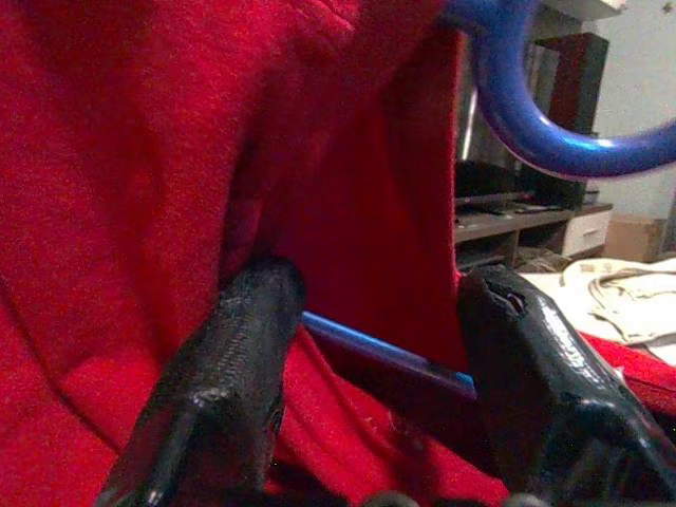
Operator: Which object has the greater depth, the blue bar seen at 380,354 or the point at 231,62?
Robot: the blue bar seen at 380,354
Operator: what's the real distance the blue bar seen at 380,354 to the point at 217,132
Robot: about 6.3 cm
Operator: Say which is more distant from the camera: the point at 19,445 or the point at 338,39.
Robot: the point at 19,445
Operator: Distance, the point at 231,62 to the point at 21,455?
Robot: about 10.5 cm
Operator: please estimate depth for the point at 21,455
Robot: about 10.4 cm
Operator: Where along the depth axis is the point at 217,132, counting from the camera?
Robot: about 7.5 cm
